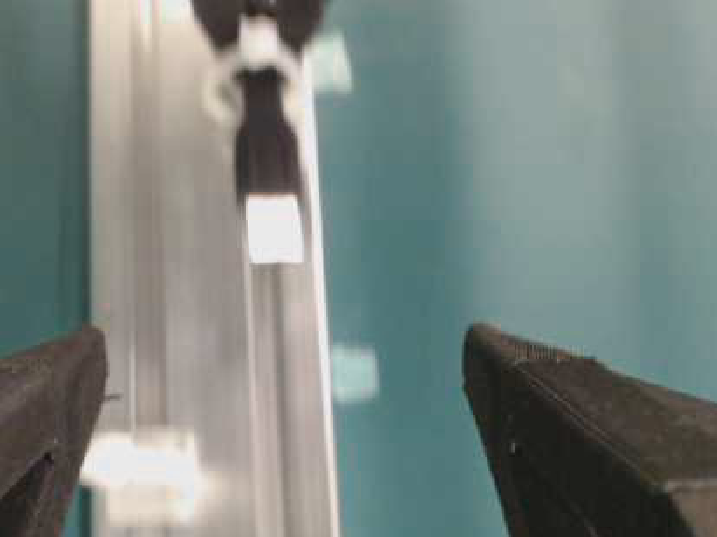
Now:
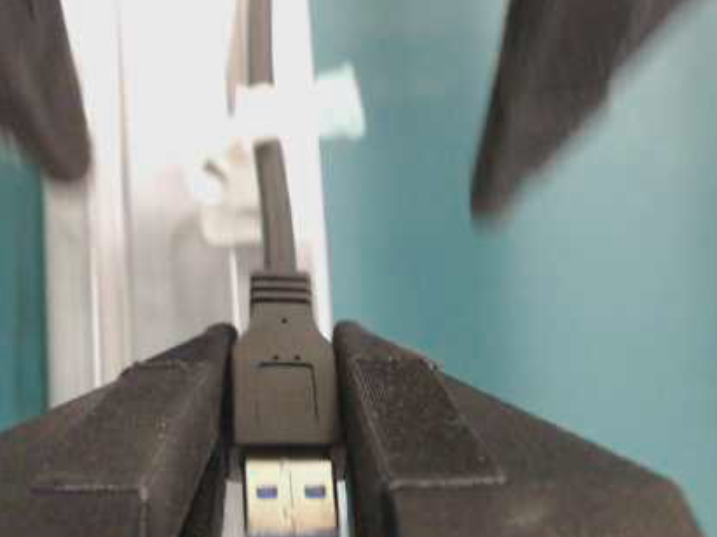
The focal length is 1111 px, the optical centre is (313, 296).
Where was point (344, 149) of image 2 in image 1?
[333, 104]
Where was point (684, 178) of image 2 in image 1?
[621, 128]
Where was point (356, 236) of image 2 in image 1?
[347, 171]
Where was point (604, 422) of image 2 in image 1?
[552, 323]
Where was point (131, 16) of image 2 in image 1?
out of view
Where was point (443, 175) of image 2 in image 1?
[421, 123]
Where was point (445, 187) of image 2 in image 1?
[422, 132]
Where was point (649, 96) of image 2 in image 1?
[593, 63]
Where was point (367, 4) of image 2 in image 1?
out of view
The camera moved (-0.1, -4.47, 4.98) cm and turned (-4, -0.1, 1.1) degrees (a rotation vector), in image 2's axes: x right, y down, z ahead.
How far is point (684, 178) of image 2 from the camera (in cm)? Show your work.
Same point in image 1: (621, 128)
Lens distortion: small
Without the rotation = (621, 128) rotated by (4, 0.1, -1.1) degrees = (623, 42)
Shift in y = 42 - 178 = -136 px
Pixels from centre = 42 - 296 = -254 px
Depth = (focal length * move down - pixels from centre * move ahead) / shift = (1111 * (-4.47) - (-254) * 4.98) / (-136) = (-4966.17 - (-1264.92)) / (-136) = -3701.25 / (-136) = 27.2 cm
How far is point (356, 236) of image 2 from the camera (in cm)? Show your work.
Same point in image 1: (347, 171)
Lens distortion: small
Without the rotation = (347, 171) rotated by (4, 0.1, -1.1) degrees = (346, 91)
Shift in y = 91 - 236 = -145 px
Pixels from centre = 91 - 296 = -205 px
Depth = (focal length * move down - pixels from centre * move ahead) / shift = (1111 * (-4.47) - (-205) * 4.98) / (-145) = (-4966.17 - (-1020.9)) / (-145) = -3945.27 / (-145) = 27.2 cm
